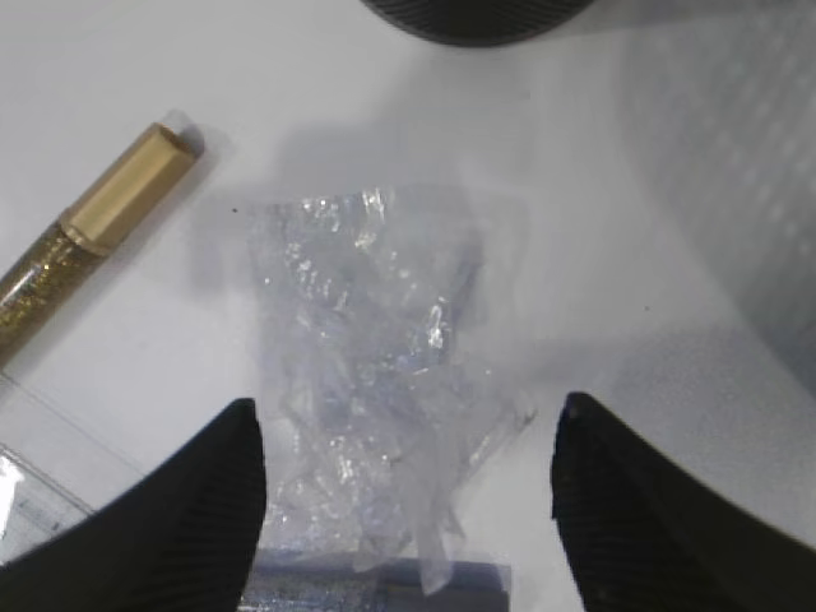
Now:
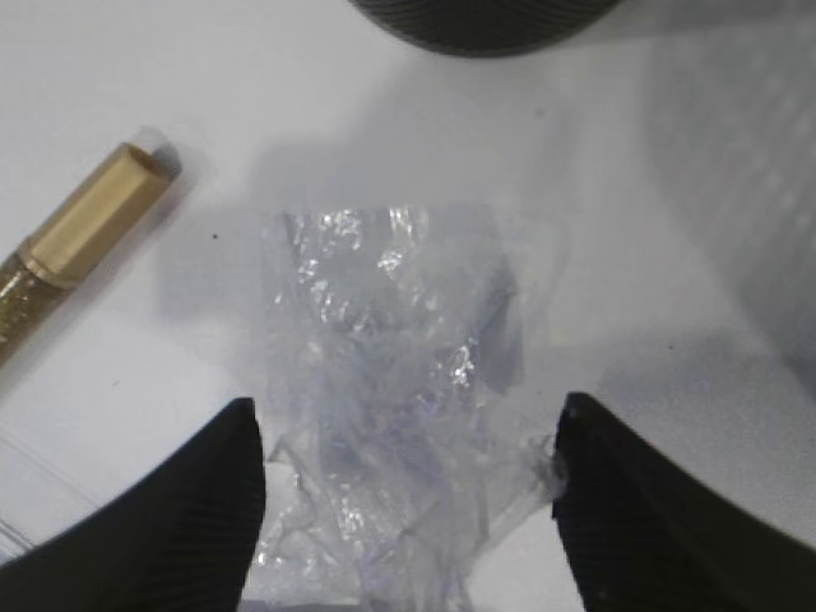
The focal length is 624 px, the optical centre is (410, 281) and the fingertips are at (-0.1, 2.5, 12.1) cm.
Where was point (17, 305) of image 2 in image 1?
[57, 270]
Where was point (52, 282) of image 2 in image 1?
[89, 249]
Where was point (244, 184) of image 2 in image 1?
[264, 164]
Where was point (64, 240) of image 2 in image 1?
[100, 210]
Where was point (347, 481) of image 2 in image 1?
[341, 432]
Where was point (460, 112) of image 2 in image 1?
[448, 100]
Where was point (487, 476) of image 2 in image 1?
[464, 418]
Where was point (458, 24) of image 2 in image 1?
[453, 14]
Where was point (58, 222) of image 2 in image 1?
[95, 193]
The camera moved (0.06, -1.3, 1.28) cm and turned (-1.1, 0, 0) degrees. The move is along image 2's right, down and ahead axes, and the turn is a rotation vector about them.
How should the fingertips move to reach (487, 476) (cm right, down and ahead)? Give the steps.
In image 1: (464, 418)
Lens distortion: small
With the camera's turn undone = (464, 418) rotated by (1.1, 0, 0) degrees = (464, 405)
Disparity in y = 405 - 476 = -71 px
Pixels from centre = 405 - 281 = 124 px
Depth = (focal length * move down - pixels from centre * move ahead) / disparity = (624 * (-1.3) - 124 * 1.28) / (-71) = (-811.2 - 158.72) / (-71) = -969.92 / (-71) = 13.7 cm
Right of the camera = (x - centre x) * depth / focal length = (487 - 410) * 13.7 / 624 = 1.7 cm
Down from the camera = (y - centre y) * depth / focal length = (476 - 281) * 13.7 / 624 = 4.3 cm
Offset = (right, down, depth) - fingertips = (1.7, 4.3, 13.7) - (-0.1, 2.5, 12.1) = (1.8, 1.8, 1.6) cm
Would closing now pinch that exact spot? no
